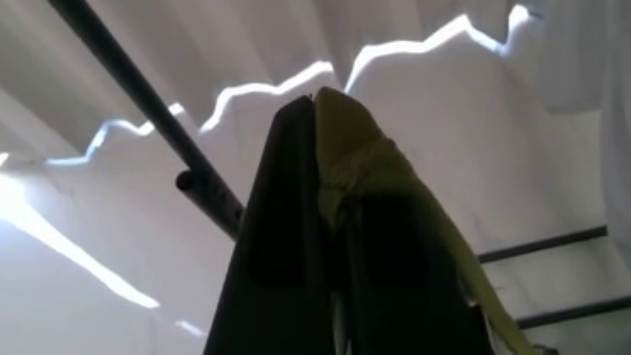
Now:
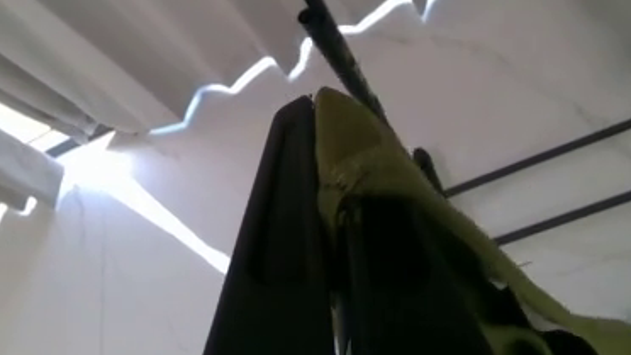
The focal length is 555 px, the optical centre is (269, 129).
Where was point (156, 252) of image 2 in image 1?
[33, 301]
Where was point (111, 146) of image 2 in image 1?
[2, 170]
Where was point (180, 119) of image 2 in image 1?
[81, 153]
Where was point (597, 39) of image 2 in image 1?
[506, 152]
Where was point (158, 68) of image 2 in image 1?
[60, 102]
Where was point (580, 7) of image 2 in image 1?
[495, 113]
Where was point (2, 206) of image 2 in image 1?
out of view
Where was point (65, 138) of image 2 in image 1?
out of view
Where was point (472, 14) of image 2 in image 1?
[392, 98]
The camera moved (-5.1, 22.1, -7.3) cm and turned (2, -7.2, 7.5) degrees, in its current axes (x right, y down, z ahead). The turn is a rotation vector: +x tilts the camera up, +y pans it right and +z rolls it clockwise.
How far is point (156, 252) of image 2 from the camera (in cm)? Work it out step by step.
In image 1: (33, 301)
Lens distortion: small
With the camera's turn undone = (33, 301) rotated by (-2, 7.2, -7.5) degrees = (134, 339)
Shift in y = 339 - 252 = 87 px
Pixels from centre = 339 - 129 = 210 px
Depth = (focal length · move down - pixels from centre · move ahead) / shift = (555 · 22.1 - 210 · (-7.3)) / 87 = (12265.5 - (-1533)) / 87 = 13798.5 / 87 = 158.6 cm
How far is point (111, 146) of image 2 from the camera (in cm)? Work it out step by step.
In image 1: (2, 170)
Lens distortion: small
With the camera's turn undone = (2, 170) rotated by (-2, 7.2, -7.5) degrees = (91, 216)
Shift in y = 216 - 146 = 70 px
Pixels from centre = 216 - 129 = 87 px
Depth = (focal length · move down - pixels from centre · move ahead) / shift = (555 · 22.1 - 87 · (-7.3)) / 70 = (12265.5 - (-635.1)) / 70 = 12900.6 / 70 = 184.3 cm
